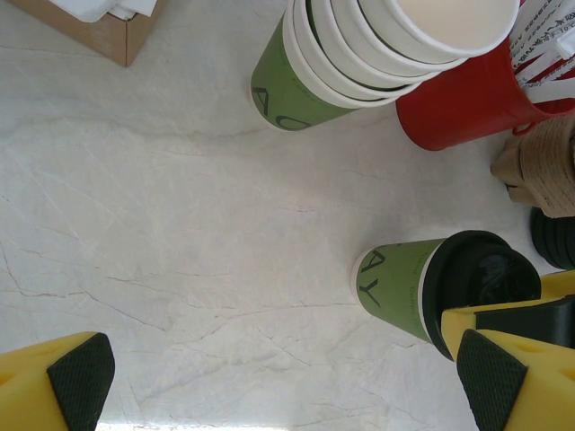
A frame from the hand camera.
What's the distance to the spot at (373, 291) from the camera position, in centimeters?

27.4 cm from the camera.

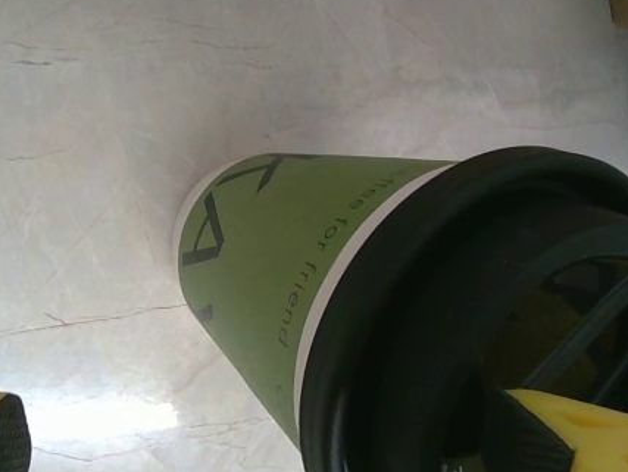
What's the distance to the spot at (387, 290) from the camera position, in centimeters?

9.4 cm from the camera.

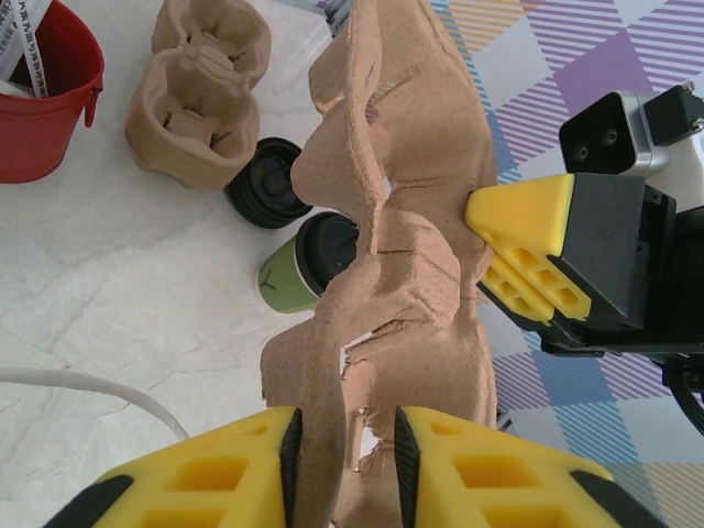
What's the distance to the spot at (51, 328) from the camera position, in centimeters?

32.9 cm from the camera.

